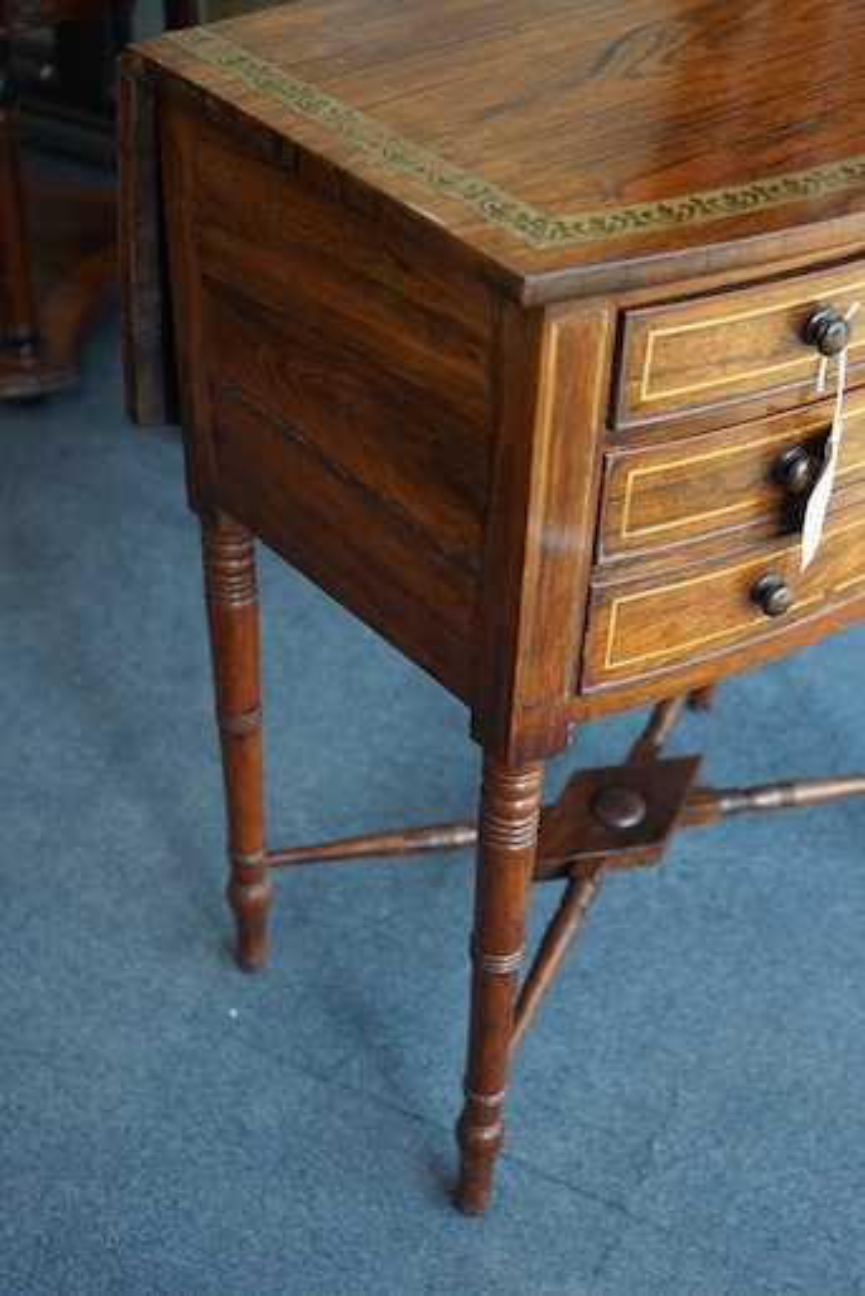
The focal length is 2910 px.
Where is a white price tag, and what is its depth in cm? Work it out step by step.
Location: (828, 462)
Edge pixels: (803, 571), (856, 303)
Span in pixels = √((856 - 803)² + (571 - 303)²) = 273 px
True span ≈ 18.3 cm
Depth = focal length × true span / span in pixels = 2910 × 18.3 / 273 = 195.1 cm
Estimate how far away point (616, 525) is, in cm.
189.5
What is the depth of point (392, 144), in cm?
190.7
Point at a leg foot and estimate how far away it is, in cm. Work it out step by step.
Location: (498, 966)
Edge pixels: (472, 1214), (513, 770)
Span in pixels = √((513 - 472)² + (1214 - 770)²) = 446 px
True span ≈ 32.6 cm
Depth = focal length × true span / span in pixels = 2910 × 32.6 / 446 = 212.7 cm
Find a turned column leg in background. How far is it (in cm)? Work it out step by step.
Location: (238, 727)
Edge pixels: (228, 520), (253, 969)
Span in pixels = √((253 - 228)² + (969 - 520)²) = 450 px
True span ≈ 36.5 cm
Depth = focal length × true span / span in pixels = 2910 × 36.5 / 450 = 236.0 cm
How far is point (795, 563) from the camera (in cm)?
202.1
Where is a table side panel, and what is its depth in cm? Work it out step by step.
Location: (336, 392)
Edge pixels: (170, 104), (472, 689)
Span in pixels = √((472 - 170)² + (689 - 104)²) = 658 px
True span ≈ 45.5 cm
Depth = focal length × true span / span in pixels = 2910 × 45.5 / 658 = 201.2 cm
